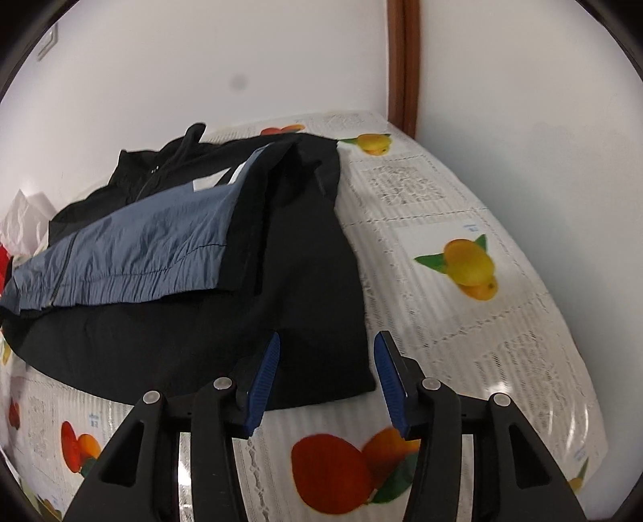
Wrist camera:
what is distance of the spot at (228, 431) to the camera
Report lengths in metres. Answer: 0.06
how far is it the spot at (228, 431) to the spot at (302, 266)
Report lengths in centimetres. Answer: 14
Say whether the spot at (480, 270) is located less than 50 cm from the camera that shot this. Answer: yep
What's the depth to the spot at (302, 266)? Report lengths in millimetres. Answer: 187
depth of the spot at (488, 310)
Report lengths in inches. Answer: 7
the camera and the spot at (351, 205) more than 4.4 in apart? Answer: yep
